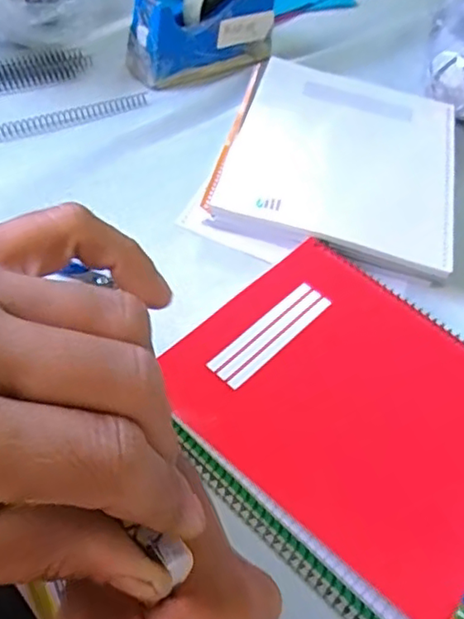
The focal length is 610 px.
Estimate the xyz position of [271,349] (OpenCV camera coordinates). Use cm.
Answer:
(2.7, 2.8, 42.7)

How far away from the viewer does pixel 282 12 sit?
763 mm

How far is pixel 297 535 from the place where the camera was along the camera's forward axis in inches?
13.89

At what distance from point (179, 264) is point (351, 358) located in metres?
0.159

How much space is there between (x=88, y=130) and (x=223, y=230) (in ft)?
0.606

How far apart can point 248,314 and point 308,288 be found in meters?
0.055

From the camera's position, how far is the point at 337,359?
433 mm

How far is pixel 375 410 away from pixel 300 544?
0.106 m

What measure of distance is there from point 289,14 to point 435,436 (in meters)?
0.579

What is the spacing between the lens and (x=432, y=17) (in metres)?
0.768

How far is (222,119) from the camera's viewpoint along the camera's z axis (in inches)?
23.65

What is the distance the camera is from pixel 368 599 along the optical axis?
13.28 inches

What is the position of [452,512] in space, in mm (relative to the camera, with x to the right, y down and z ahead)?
(129, 120, 376)

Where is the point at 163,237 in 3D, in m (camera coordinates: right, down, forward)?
(-0.059, -0.061, 0.511)

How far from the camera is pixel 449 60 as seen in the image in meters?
0.632

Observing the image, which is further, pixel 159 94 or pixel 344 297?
pixel 159 94

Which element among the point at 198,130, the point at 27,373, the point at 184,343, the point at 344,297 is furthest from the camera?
the point at 198,130

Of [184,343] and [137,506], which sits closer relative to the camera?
[137,506]

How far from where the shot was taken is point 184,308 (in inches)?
18.41

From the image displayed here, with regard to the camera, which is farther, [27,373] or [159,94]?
[159,94]

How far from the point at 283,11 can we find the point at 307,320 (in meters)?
0.501

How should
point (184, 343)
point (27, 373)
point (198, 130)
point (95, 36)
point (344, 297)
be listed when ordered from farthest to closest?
point (95, 36), point (198, 130), point (344, 297), point (184, 343), point (27, 373)

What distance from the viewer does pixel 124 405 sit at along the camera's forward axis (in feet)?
0.440
